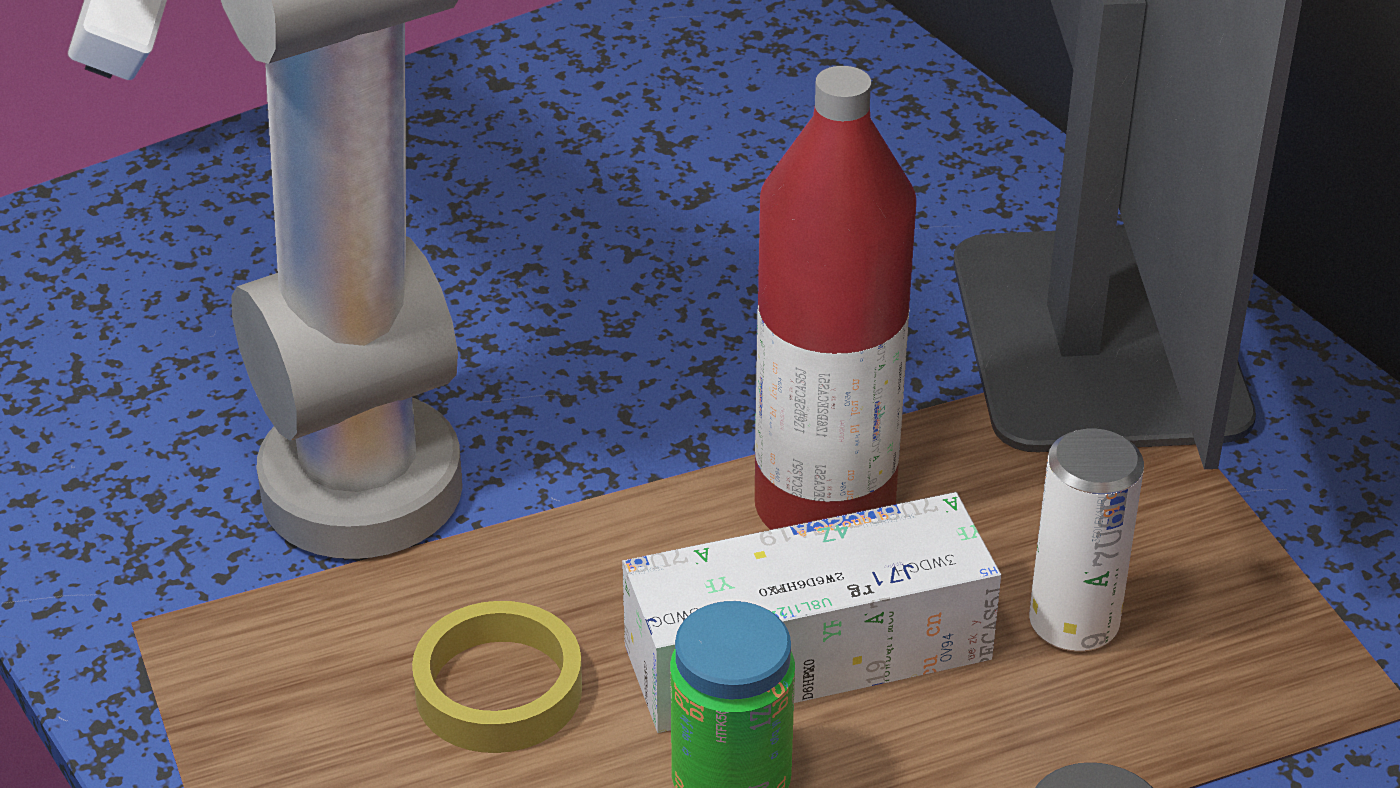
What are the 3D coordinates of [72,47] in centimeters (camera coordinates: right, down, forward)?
(-41.8, -23.1, 171.4)

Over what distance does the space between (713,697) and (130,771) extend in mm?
341

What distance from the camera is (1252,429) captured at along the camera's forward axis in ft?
5.42

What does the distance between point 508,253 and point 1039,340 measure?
0.37 meters

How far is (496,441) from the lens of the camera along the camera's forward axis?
64.63 inches

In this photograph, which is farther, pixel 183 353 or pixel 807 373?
pixel 183 353

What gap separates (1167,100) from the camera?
147.7 centimetres

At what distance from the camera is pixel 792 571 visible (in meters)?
1.45

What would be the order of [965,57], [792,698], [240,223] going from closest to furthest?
[792,698], [240,223], [965,57]

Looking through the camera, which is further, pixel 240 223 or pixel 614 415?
pixel 240 223

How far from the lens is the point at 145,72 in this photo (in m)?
3.07

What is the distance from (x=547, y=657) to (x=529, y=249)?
1.286 feet

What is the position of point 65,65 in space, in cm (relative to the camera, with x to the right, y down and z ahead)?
(-76.0, -39.3, 307.9)

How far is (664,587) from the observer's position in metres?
1.44

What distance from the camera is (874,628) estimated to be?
144.7 centimetres

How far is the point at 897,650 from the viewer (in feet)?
4.80

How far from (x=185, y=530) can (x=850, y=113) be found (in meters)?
0.50
